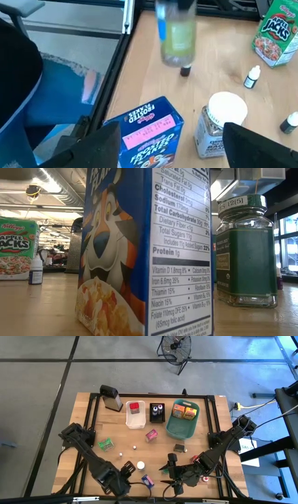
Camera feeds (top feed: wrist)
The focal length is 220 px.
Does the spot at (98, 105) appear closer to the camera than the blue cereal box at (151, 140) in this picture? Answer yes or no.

No.

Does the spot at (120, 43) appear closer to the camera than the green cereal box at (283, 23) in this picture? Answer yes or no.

No.

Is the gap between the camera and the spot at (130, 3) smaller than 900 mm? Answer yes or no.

Yes.

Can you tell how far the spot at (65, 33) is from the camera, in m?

1.843 m.

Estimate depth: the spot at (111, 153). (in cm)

8.8 cm.

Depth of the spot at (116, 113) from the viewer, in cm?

37.3 cm.

